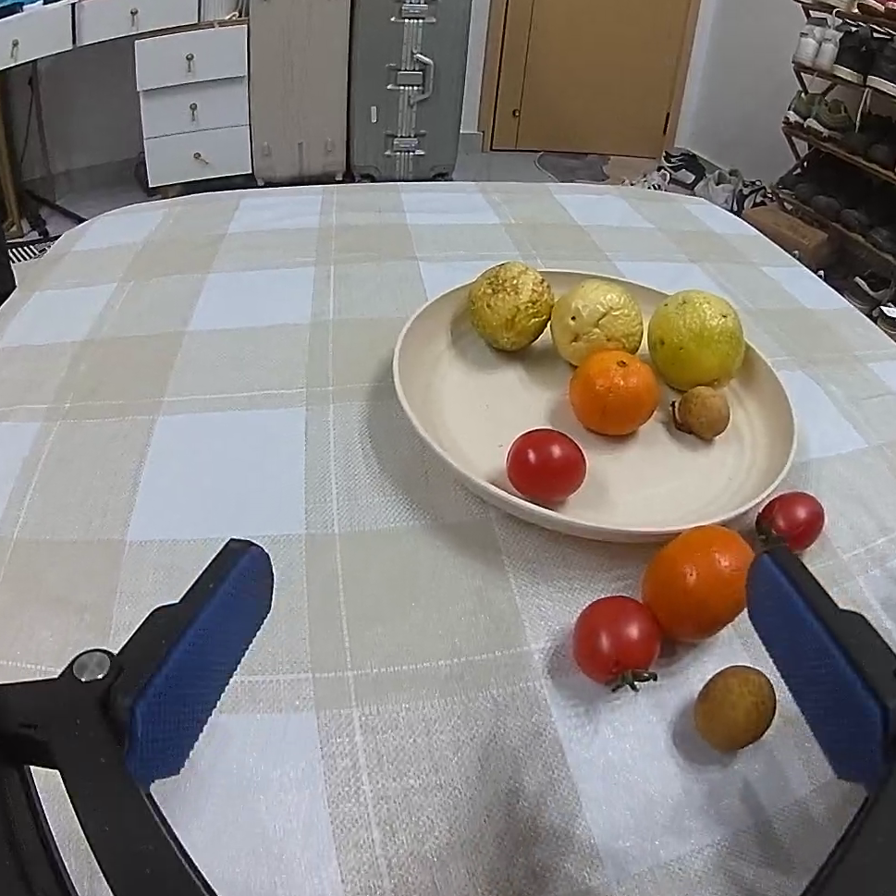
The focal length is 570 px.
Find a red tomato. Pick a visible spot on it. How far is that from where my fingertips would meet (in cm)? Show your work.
Where the fingertips would meet: at (506, 528), depth ≈ 13.1 cm
Red tomato: at (546, 464), depth ≈ 26.6 cm
Ahead = object depth - fingertip depth = 26.6 - 13.1 = 13.5 cm
Right of the fingertips ≈ 1.9 cm
Down from the fingertips ≈ 0.5 cm
Total distance = √(ahead² + right² + down²) = √(13.5² + 1.9² + 0.5²) = 13.6 cm
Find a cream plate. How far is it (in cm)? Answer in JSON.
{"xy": [449, 402], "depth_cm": 33.6}
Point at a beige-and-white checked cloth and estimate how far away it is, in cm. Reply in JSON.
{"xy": [200, 356], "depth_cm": 34.9}
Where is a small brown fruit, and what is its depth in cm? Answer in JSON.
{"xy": [701, 411], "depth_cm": 32.4}
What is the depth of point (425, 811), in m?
0.159
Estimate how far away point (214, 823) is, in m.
0.137
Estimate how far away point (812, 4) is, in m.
1.690
